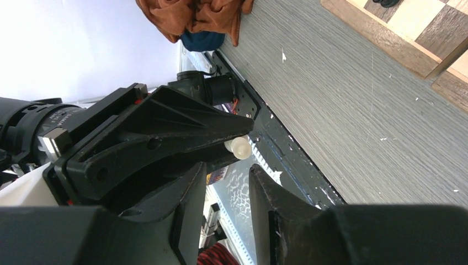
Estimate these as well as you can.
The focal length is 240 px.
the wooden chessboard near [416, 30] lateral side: Right.
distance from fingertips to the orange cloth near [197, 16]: 39.6 centimeters.
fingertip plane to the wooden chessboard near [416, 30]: 11.4 centimeters.
